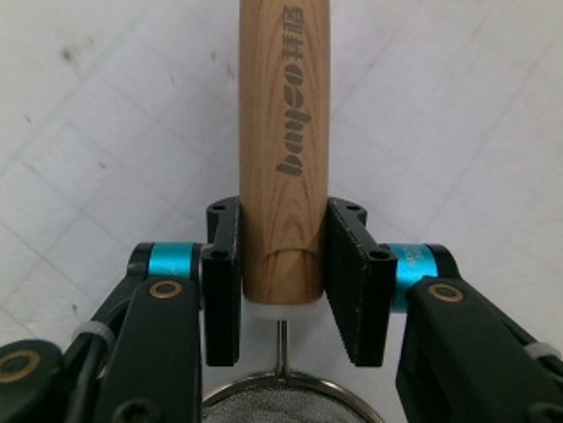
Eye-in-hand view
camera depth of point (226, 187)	111 millimeters
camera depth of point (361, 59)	116 millimeters
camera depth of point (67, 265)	106 millimeters
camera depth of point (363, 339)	76 millimeters
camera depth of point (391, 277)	73 millimeters
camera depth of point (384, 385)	101 millimeters
